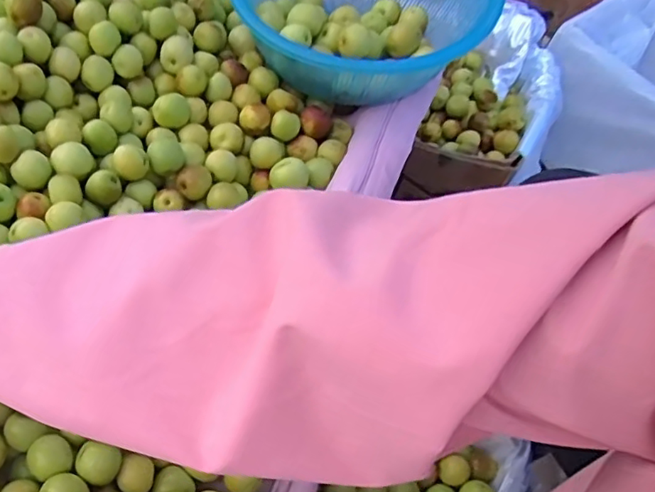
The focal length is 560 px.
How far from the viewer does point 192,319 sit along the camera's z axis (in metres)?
0.25

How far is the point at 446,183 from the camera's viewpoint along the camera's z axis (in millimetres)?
995

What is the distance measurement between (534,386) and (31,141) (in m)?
0.48

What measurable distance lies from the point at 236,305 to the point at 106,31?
0.45 metres

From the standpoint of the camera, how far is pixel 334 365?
21.9 centimetres

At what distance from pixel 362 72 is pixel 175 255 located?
382mm

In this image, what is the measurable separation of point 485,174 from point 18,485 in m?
0.83

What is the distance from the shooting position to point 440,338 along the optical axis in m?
0.20

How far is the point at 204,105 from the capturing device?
0.60 meters

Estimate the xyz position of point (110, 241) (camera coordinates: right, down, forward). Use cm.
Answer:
(-10.6, -0.3, 26.1)

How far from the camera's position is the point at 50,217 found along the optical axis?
44.8 centimetres

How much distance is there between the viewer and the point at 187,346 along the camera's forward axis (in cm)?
24.6

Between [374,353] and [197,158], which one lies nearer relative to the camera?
[374,353]

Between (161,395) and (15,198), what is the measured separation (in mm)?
324

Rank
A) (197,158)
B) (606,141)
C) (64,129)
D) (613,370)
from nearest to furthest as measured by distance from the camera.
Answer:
(613,370)
(64,129)
(197,158)
(606,141)

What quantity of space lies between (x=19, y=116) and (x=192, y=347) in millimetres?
388

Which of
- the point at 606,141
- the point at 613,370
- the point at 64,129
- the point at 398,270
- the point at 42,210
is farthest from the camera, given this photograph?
the point at 606,141

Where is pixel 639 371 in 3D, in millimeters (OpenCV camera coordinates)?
(95, 41, 195)

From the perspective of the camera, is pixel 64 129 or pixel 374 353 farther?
pixel 64 129

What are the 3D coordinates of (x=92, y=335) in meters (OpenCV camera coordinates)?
(-0.110, 0.042, 0.245)

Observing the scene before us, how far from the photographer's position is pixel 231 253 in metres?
0.25

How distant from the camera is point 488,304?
20.6cm

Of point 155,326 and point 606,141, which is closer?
point 155,326
